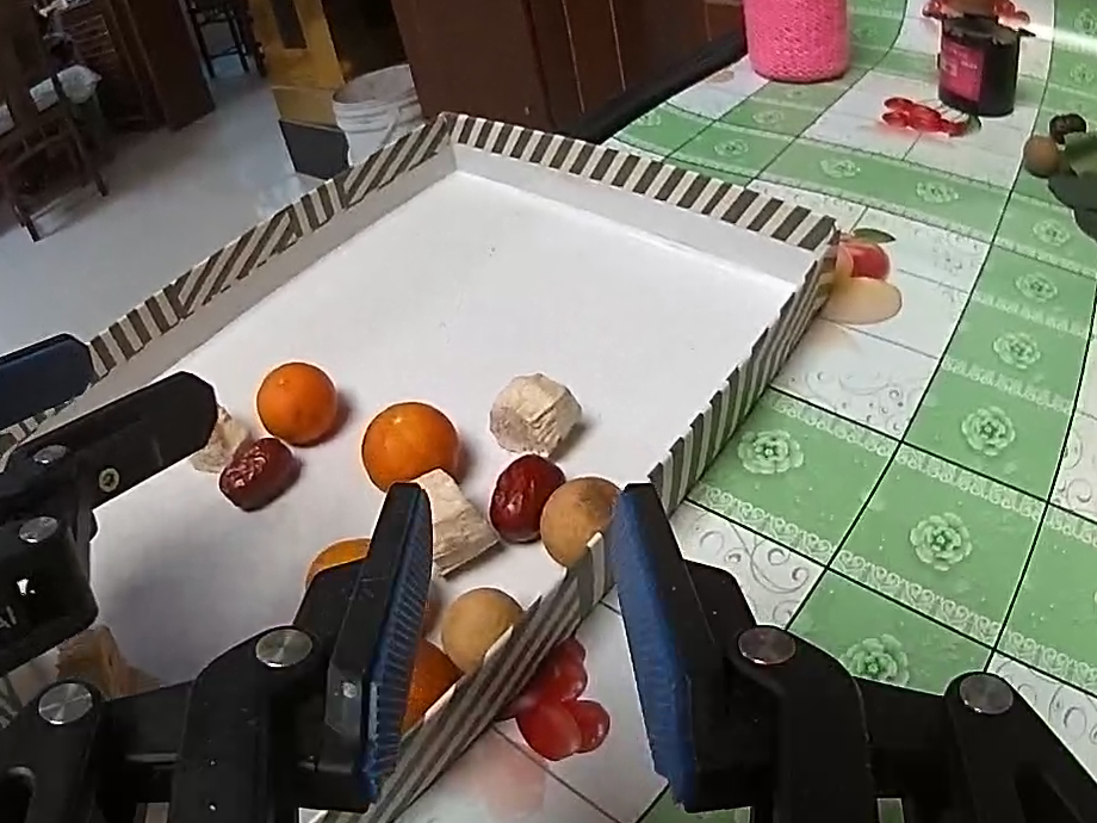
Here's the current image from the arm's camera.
Q1. If the tan round fruit at (578, 505) started tipping sideways toward the red date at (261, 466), which side of the tan round fruit at (578, 505), right or left as the camera sees it, would need a brace?
(A) right
(B) left
A1. B

Q2. If this photo were printed and then turned round through a half circle, which side would the red date be on, left or right?
(A) left
(B) right
A2. B

Q3. To spot the small orange fruit at (295, 397) near the end of an edge-to-edge sweep of the photo, should the sweep begin at the left or right edge?
(A) right
(B) left
A3. A

Q4. Imagine showing someone this image flipped left-to-right; which object would they see farther left, the tan round fruit at (578, 505) or the small orange fruit at (295, 397)?
(A) the tan round fruit
(B) the small orange fruit
A4. A

